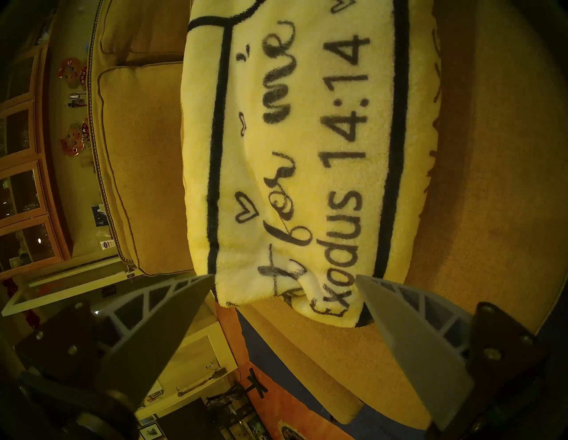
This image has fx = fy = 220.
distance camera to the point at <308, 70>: 14.1 centimeters
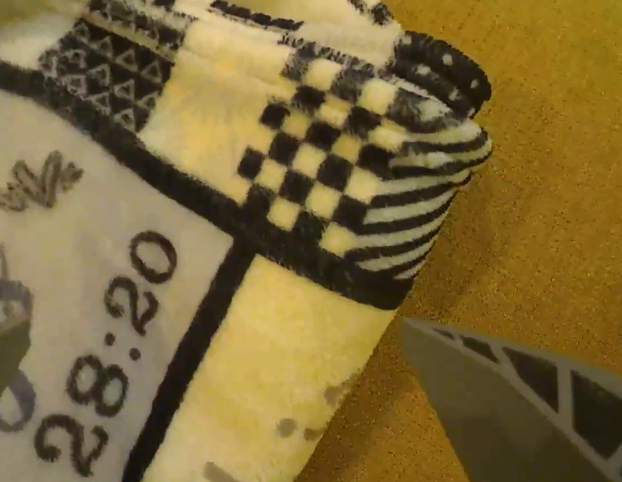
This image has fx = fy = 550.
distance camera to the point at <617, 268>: 26.3 centimeters
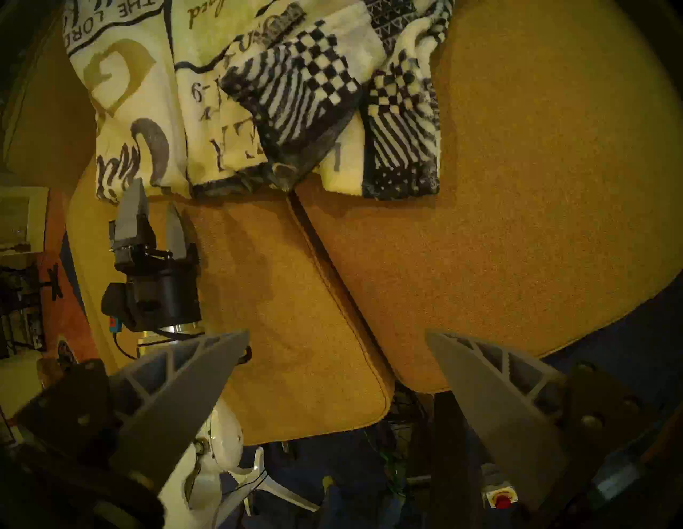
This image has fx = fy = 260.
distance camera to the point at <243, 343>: 10.5 centimeters
